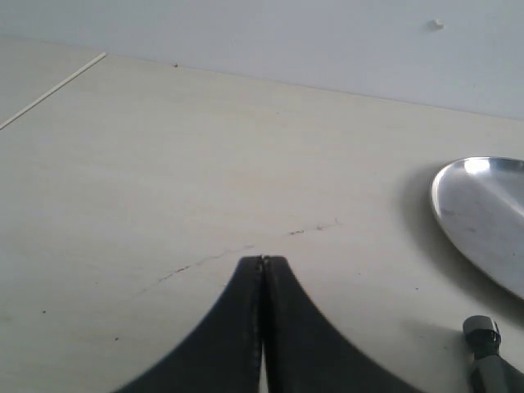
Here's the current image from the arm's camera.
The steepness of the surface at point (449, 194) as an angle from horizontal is 19°.
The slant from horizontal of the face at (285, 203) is 0°.
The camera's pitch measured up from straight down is 52°.
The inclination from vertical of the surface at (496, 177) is 69°.
